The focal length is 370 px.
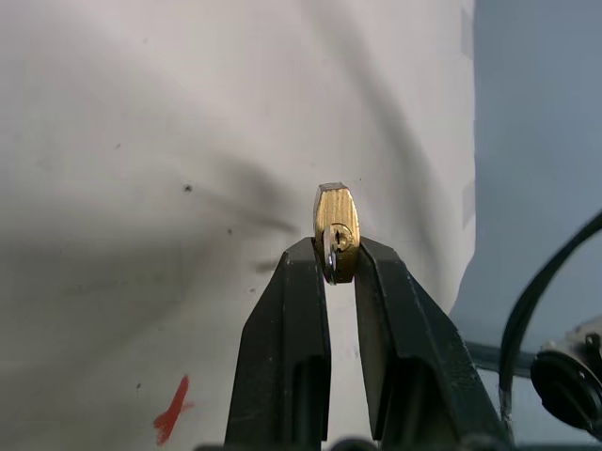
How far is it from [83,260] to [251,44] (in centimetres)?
8.2

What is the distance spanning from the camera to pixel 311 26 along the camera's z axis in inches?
5.83

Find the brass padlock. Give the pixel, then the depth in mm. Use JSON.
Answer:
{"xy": [337, 233], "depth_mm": 96}

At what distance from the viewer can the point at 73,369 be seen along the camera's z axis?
0.257 ft

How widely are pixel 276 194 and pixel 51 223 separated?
0.07m

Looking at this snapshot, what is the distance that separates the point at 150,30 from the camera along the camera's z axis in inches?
3.45

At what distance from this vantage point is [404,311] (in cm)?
6.9

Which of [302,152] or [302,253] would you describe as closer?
[302,253]

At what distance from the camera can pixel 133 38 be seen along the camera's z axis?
0.09 meters

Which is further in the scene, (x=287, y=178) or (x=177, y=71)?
(x=287, y=178)

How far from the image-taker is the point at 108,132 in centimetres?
8.1

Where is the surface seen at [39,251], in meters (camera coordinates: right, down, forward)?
(-0.051, 0.005, 0.072)

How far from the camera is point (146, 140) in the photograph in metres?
0.09

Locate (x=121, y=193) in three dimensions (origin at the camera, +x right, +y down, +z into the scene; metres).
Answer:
(-0.041, -0.008, 0.084)

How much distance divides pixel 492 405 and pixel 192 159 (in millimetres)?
86

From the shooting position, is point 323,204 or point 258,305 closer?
point 258,305

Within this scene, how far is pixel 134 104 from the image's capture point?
0.279ft

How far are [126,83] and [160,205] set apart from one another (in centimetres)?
2.9
